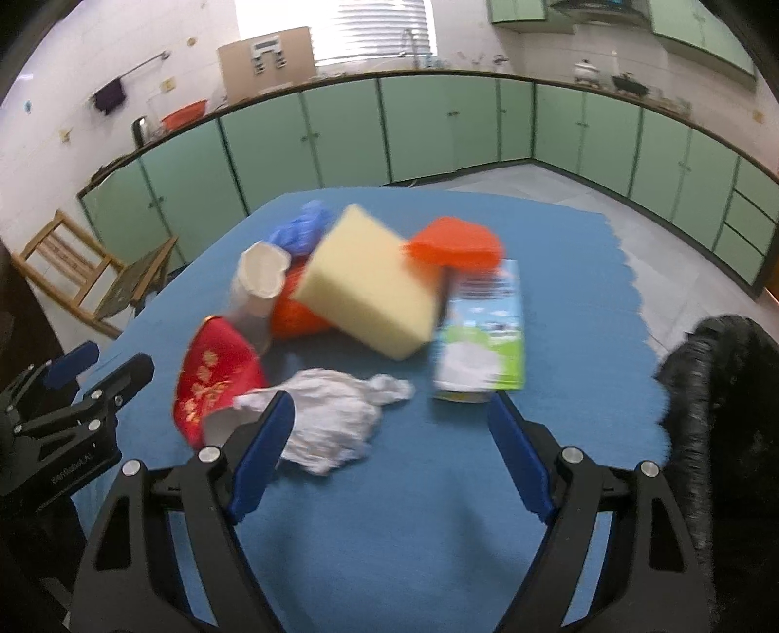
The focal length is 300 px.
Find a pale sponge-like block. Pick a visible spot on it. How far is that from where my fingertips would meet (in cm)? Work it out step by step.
Where the fingertips would meet: at (393, 401), depth ≈ 12.9 cm
Pale sponge-like block: at (361, 282), depth ≈ 17.9 cm
Forward = object depth − fingertip depth = 17.9 − 12.9 = 5.0 cm
Right of the fingertips ≈ -1.9 cm
Down from the fingertips ≈ -5.9 cm
Total distance = √(forward² + right² + down²) = √(5.0² + (-1.9)² + (-5.9)²) = 8.0 cm
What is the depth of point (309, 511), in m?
0.134
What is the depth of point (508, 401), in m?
0.102
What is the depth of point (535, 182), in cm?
170.4
